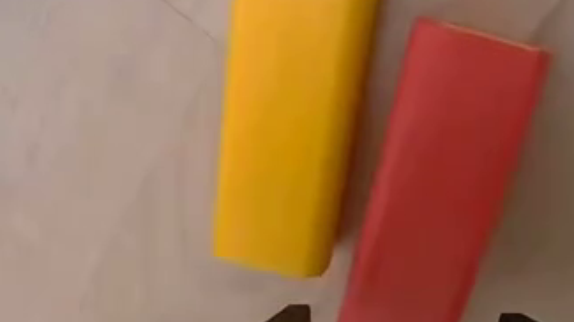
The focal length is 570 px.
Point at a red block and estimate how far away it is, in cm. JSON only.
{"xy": [474, 76], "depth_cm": 9.5}
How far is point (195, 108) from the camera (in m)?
0.122
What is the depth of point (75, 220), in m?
0.137
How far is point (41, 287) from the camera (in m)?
0.146
